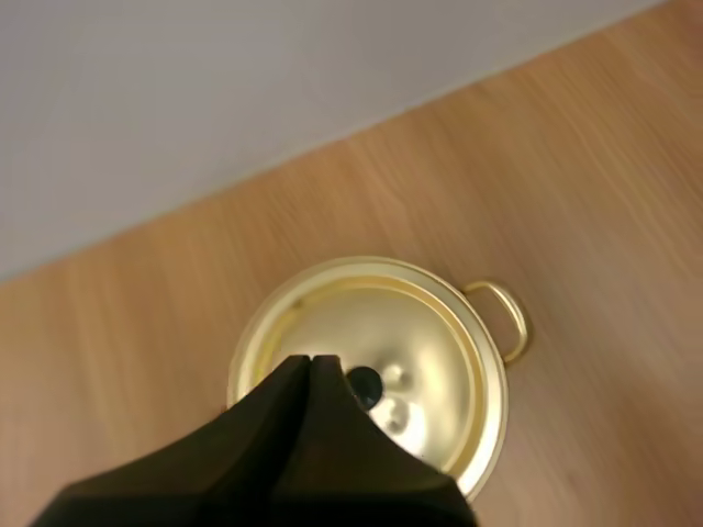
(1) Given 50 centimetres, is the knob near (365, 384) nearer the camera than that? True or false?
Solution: true
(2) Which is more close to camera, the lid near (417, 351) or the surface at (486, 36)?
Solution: the lid near (417, 351)
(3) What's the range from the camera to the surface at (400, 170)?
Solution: 37.8 centimetres
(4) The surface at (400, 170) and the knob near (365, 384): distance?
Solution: 20.7 centimetres
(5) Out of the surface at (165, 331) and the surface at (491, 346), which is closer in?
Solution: the surface at (491, 346)
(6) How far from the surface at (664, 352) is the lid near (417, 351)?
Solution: 19.9 centimetres
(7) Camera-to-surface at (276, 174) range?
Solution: 38.8 centimetres
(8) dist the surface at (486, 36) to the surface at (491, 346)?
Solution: 25.4 centimetres
